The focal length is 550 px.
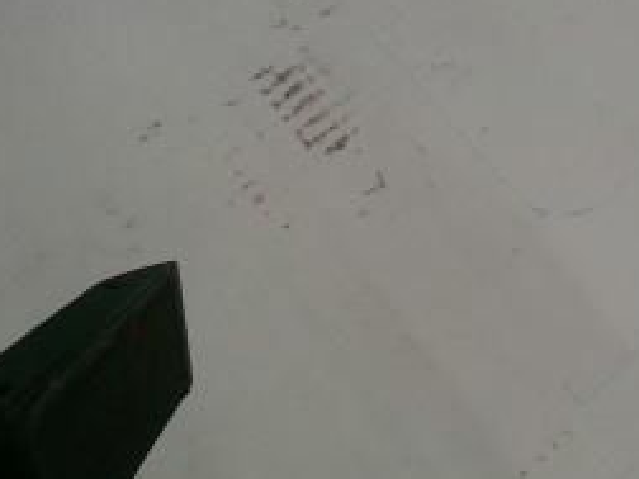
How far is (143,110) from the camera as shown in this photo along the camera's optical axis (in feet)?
1.108

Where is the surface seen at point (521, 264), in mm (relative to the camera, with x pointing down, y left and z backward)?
(14, -109, -287)

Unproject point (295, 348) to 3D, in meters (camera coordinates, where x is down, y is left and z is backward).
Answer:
(0.055, 0.011, -0.283)

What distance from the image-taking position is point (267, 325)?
28.8 centimetres

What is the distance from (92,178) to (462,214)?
206mm

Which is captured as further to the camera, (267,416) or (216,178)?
(216,178)

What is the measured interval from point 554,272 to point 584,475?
0.103 meters

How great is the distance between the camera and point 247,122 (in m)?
0.329

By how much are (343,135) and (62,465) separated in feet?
0.896

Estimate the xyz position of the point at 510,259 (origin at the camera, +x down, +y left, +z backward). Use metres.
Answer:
(0.011, -0.104, -0.288)

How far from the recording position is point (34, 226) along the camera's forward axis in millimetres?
318

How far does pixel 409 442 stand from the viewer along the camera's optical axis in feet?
0.861

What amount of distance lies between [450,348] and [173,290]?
21.0 centimetres

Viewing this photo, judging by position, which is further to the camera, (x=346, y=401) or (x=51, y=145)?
(x=51, y=145)

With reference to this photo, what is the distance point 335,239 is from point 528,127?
0.133 meters

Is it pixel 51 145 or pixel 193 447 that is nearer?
pixel 193 447

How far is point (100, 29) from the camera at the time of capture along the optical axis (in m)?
0.360

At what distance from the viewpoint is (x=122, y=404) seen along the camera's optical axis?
7.8 cm

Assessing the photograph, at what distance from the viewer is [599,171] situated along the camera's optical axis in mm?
302

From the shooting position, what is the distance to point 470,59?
1.094ft

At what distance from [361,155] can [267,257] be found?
7.8 cm
